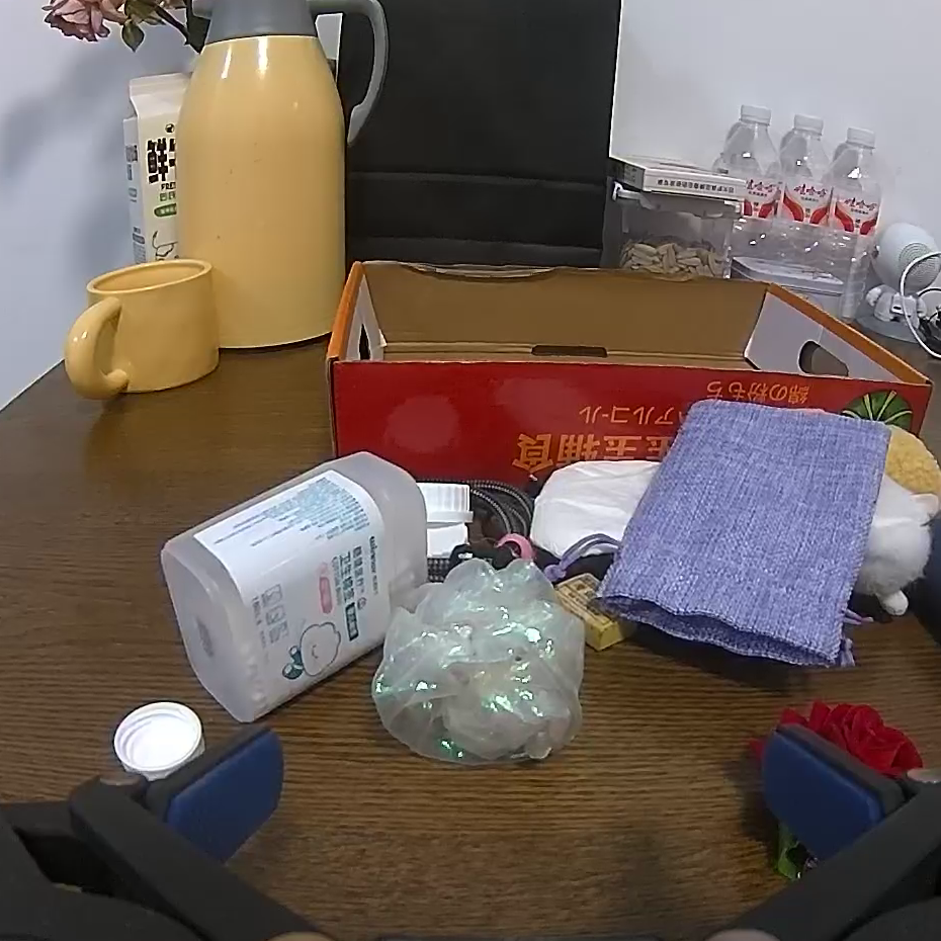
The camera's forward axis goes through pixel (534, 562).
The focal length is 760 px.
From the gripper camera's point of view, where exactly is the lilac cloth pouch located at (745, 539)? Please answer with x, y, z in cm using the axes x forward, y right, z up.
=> (27.4, 8.2, 0.2)
